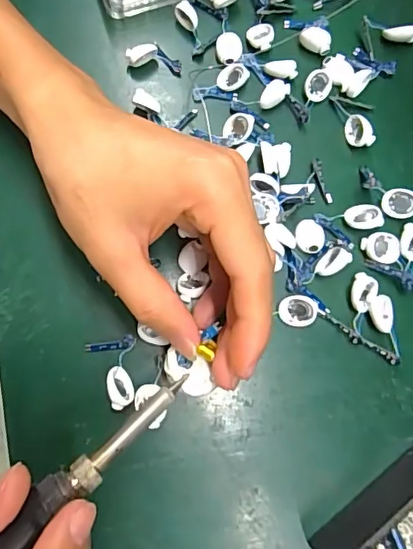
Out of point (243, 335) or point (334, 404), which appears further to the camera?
point (334, 404)

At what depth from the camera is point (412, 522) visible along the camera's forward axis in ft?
0.857

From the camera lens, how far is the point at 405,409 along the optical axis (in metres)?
0.278

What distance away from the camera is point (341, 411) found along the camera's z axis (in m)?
0.275

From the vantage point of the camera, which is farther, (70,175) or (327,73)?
(327,73)

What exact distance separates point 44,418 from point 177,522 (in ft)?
0.264

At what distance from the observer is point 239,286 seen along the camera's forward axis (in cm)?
20.3

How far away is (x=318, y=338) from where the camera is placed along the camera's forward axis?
0.911 ft

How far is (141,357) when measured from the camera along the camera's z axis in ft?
0.875

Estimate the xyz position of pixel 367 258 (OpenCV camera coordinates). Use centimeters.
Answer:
(8.4, -1.2, 28.4)

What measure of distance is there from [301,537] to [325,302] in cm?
11.0

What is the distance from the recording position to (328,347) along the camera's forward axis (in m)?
0.278

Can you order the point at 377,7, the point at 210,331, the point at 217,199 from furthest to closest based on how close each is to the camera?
the point at 377,7 → the point at 210,331 → the point at 217,199

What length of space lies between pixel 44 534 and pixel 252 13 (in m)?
0.288

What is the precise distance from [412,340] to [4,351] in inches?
8.28

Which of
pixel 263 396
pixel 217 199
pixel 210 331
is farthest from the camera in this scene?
pixel 263 396

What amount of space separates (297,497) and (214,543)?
0.045 meters

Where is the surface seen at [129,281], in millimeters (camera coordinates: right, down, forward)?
(-34, 2, 216)

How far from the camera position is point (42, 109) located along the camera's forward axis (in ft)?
0.694

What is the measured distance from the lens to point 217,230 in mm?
199

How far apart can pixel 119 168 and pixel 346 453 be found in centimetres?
17.8

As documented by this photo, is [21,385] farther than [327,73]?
No

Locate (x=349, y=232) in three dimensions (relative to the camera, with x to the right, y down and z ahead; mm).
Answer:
(76, -25, 283)
